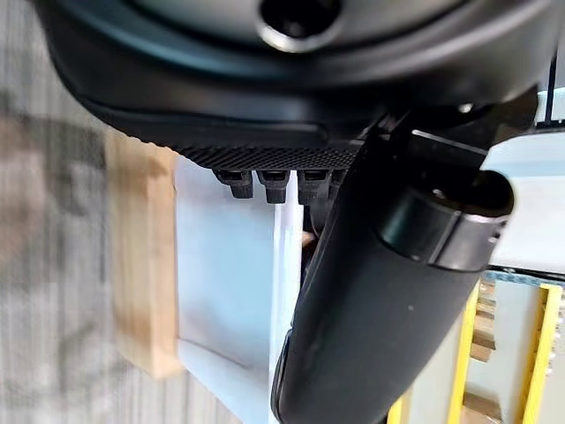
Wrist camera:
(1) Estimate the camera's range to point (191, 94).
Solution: Its depth is about 5.4 cm.
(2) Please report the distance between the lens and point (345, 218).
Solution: 7.1 cm.
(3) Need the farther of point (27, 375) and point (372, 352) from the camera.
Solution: Point (27, 375) lies farther out.
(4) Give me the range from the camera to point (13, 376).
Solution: Looks like 47.0 cm.
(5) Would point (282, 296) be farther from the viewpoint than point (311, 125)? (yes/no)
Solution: Yes
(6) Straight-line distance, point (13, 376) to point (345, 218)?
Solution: My estimate is 72.0 cm.
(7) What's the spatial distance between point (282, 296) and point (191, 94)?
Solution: 32.3 cm or so.
